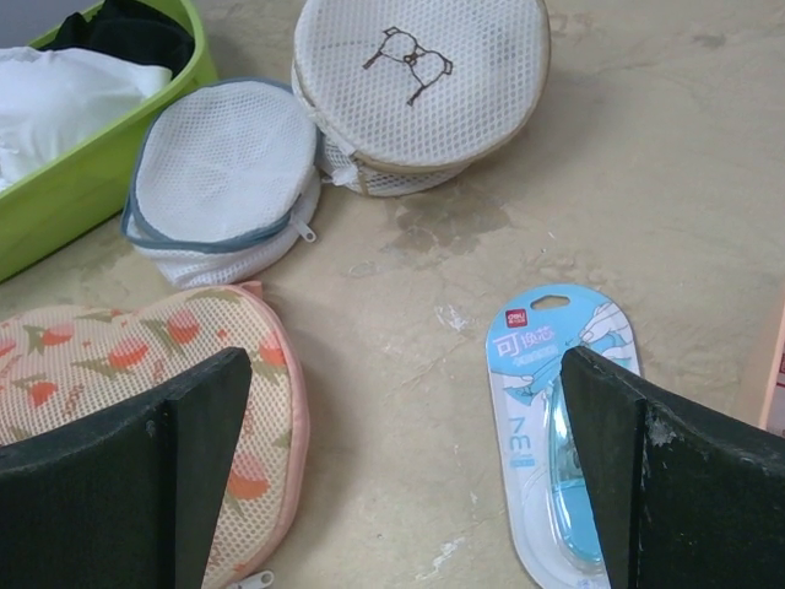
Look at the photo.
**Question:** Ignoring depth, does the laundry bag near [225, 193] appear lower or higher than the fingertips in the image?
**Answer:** Higher

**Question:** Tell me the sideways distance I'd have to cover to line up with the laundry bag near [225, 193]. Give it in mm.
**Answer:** 142 millimetres to the left

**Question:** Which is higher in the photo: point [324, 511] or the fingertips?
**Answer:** The fingertips

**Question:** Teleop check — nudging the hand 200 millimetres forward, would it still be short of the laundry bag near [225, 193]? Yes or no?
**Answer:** Yes

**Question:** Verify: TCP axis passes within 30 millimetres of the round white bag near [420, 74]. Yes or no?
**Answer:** No

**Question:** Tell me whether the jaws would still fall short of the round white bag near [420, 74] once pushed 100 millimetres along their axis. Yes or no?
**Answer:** Yes

